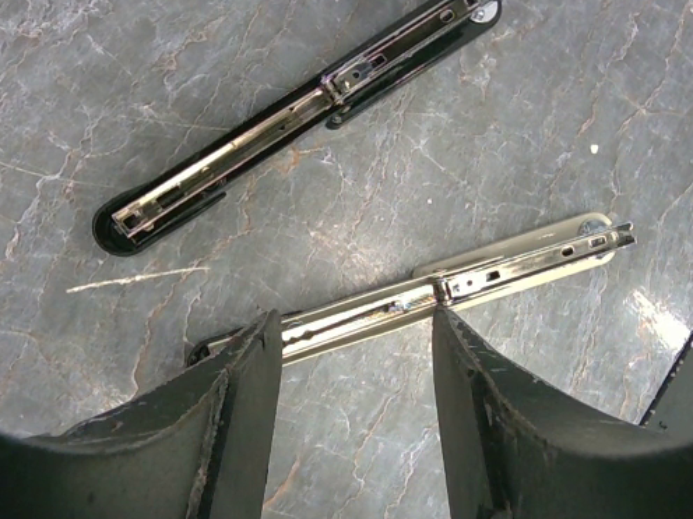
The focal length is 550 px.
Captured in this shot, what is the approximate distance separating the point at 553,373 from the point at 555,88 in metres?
0.194

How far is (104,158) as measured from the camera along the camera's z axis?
28.5 cm

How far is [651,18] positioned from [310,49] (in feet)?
0.894

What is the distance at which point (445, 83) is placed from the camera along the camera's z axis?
1.138 ft

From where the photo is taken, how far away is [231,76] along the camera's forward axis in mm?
307

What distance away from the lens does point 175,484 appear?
0.215 feet

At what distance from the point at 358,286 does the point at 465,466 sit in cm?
22.2

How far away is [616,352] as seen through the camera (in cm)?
37.3

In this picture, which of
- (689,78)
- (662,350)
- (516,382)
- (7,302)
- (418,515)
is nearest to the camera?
(516,382)

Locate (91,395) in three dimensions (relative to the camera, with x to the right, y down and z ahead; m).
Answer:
(-0.127, 0.068, 0.277)

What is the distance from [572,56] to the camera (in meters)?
0.378

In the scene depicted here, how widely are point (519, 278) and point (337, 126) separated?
0.140m

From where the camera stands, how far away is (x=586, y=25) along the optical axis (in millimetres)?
384

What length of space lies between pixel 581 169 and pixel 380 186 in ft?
0.496

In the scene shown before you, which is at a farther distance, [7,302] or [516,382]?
[7,302]

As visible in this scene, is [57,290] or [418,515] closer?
[57,290]

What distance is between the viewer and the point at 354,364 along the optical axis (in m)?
0.317

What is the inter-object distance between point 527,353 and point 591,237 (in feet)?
0.277

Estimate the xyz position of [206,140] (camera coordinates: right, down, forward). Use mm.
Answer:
(-77, -65, 301)

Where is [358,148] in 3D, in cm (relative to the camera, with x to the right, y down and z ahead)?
(0.7, -6.6, 32.7)

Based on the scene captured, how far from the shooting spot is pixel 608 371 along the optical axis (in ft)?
1.213

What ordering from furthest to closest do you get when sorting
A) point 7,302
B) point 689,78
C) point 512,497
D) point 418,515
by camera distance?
1. point 689,78
2. point 418,515
3. point 7,302
4. point 512,497
